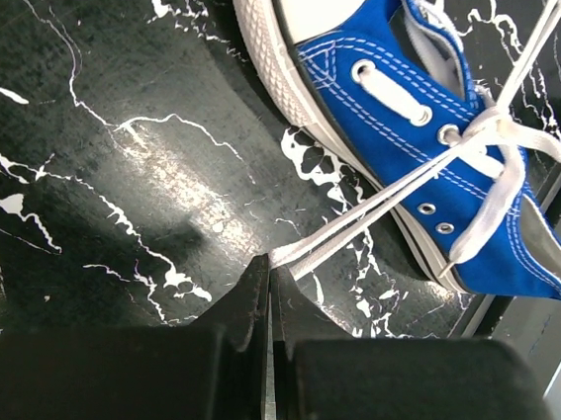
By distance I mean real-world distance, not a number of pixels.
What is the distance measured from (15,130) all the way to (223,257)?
0.099m

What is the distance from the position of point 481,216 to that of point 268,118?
114mm

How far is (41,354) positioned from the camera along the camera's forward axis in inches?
1.26

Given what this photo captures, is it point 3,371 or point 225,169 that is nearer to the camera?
point 3,371

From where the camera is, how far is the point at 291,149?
0.655ft

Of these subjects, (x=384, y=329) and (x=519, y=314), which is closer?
(x=384, y=329)

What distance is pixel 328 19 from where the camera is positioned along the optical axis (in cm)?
15.4

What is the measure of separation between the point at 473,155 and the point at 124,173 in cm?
15.5

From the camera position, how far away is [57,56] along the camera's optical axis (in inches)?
5.68

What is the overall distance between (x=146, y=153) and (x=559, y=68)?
0.337m

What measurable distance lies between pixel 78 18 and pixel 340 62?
10.3 cm

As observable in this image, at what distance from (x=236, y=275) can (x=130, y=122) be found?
86mm

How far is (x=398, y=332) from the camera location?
25.6 centimetres

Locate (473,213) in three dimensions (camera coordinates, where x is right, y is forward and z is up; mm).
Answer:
(97, 193, -2)

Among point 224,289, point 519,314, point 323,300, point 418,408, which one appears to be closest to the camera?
point 418,408

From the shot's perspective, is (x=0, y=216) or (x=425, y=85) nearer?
(x=0, y=216)

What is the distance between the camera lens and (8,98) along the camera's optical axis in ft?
0.453

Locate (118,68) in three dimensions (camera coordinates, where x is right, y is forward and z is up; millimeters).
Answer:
(-65, 155, 57)

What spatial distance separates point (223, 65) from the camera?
0.176m

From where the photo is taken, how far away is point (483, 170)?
181 mm

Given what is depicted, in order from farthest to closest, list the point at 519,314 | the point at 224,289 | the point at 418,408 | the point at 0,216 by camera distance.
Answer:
the point at 519,314
the point at 224,289
the point at 0,216
the point at 418,408

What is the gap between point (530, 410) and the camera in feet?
0.098

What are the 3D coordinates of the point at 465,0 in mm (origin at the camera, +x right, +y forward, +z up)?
(120, 251, 136)
